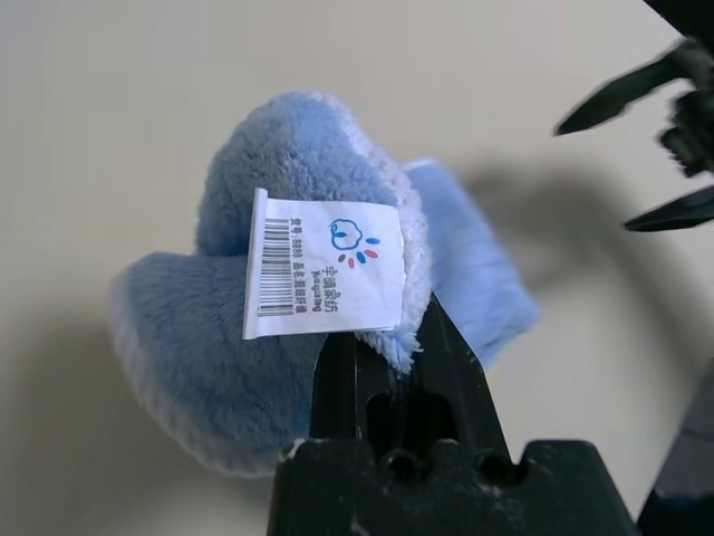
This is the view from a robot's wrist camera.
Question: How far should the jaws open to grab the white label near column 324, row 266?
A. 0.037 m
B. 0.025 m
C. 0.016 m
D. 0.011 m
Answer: A.

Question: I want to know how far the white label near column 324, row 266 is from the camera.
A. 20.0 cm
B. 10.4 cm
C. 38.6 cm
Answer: B.

